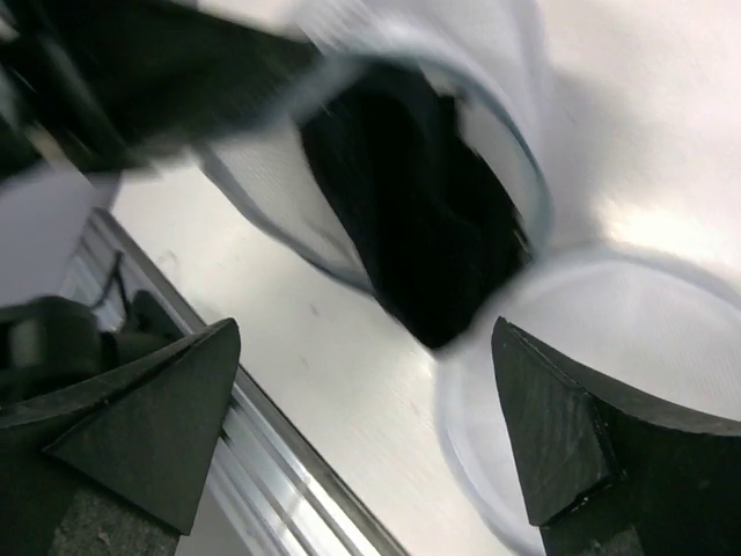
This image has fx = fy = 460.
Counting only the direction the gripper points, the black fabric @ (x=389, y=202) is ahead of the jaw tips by 7.2cm.
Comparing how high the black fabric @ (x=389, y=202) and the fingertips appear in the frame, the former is higher.
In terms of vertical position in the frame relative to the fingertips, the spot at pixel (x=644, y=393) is further down.
